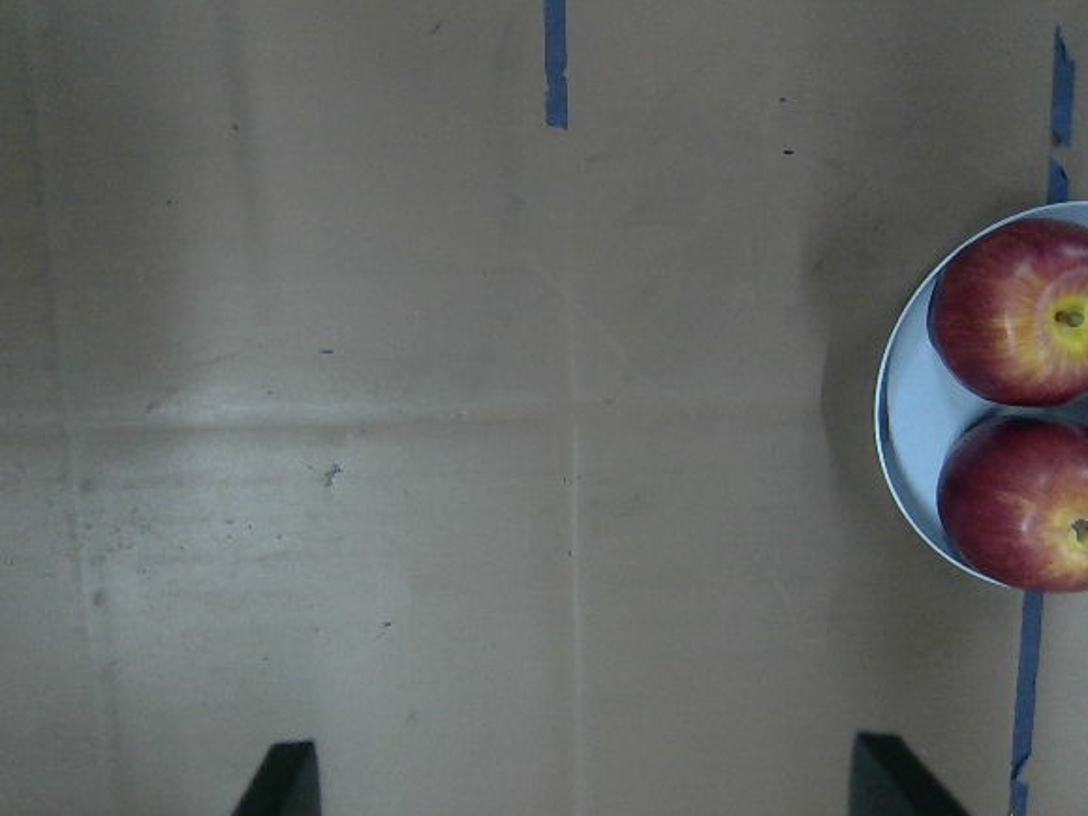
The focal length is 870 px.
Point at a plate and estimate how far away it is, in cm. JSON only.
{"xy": [921, 405], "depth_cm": 41.1}
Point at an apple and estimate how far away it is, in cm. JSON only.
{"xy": [1023, 298], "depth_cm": 34.5}
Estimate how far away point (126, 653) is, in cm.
44.7
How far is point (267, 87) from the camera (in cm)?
40.3
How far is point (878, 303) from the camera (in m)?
0.41
